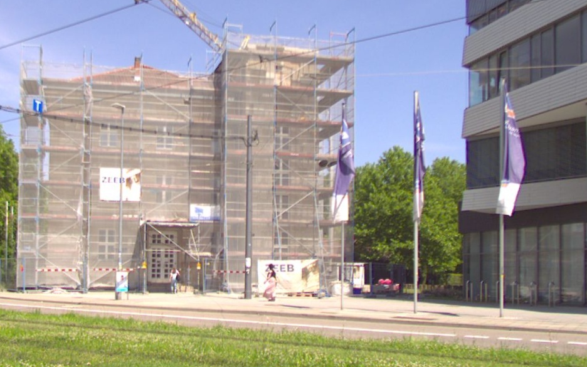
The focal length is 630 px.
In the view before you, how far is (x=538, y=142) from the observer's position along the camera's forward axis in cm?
3232

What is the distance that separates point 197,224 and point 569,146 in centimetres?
1837

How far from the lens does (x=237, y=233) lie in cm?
4047

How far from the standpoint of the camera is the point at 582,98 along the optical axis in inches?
1109

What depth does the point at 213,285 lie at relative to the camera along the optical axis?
39.5 meters

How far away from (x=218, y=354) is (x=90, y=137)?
3117cm

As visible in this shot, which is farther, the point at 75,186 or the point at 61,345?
the point at 75,186

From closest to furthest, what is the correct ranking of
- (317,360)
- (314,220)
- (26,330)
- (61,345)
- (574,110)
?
1. (317,360)
2. (61,345)
3. (26,330)
4. (574,110)
5. (314,220)

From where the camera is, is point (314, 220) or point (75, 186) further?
point (314, 220)

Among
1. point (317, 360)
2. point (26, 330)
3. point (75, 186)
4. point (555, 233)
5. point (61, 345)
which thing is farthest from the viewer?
point (75, 186)

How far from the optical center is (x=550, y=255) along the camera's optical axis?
3322cm

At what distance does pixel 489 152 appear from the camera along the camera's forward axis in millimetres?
34133

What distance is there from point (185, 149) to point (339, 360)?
32188 millimetres

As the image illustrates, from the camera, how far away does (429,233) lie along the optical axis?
207 feet

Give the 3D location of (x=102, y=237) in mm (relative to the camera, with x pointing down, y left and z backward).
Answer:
(3178, 11903, -37751)

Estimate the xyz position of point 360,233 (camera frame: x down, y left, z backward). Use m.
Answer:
(4.94, -6.48, -64.43)

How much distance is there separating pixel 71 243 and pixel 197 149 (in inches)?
393

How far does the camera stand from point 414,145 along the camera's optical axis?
70.3 ft

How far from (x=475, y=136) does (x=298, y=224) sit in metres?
10.9

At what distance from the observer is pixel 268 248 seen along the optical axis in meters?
39.4

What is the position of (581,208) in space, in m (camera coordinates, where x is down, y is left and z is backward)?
(1.24, -12.76, -31.23)

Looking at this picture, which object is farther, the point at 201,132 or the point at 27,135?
the point at 201,132

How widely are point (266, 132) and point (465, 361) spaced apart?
31176 millimetres
